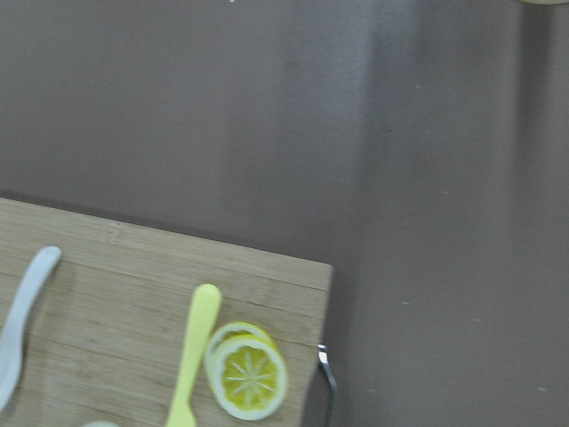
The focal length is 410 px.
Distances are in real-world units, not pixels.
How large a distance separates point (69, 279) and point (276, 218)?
184mm

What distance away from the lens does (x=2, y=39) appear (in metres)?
0.398

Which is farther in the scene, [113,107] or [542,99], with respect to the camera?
[113,107]

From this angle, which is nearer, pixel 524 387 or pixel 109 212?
pixel 524 387

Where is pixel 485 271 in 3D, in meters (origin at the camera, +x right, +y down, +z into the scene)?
(0.160, 0.048, 0.329)

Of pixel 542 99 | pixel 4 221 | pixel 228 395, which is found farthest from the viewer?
pixel 4 221

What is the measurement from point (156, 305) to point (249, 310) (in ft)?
0.258

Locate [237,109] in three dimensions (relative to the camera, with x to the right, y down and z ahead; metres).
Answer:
(-0.042, -0.091, 0.364)

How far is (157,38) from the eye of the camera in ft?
1.244

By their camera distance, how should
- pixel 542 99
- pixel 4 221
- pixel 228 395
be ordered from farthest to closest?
pixel 4 221 → pixel 542 99 → pixel 228 395

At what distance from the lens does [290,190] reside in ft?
1.156

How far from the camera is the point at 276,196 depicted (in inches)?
13.91

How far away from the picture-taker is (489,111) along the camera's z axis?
33.9 centimetres

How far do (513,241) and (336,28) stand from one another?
233mm

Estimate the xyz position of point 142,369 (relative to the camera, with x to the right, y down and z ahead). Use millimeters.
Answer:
(-117, 129, 336)

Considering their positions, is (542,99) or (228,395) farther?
(542,99)

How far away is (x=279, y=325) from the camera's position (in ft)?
1.071

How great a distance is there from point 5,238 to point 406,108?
36.6 centimetres

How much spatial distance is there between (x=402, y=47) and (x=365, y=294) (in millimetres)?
212

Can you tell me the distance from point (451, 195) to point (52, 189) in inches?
13.91

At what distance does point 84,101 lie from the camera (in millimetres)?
382

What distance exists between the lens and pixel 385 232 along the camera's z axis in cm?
34.0

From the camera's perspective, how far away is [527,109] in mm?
336
